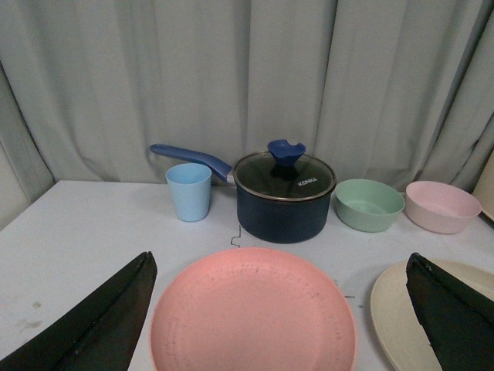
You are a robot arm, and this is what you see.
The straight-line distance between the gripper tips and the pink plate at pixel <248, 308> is 312mm.
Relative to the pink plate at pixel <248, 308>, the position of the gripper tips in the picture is higher.
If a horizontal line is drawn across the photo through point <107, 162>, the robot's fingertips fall below it.
